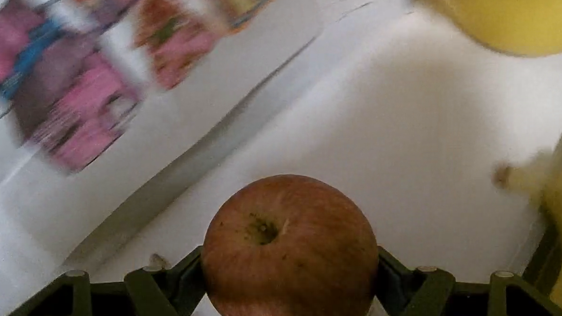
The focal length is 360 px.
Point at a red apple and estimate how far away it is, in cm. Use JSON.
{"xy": [290, 265], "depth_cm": 10.3}
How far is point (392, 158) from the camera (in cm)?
22.3
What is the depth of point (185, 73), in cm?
20.3
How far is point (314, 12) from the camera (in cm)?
24.6
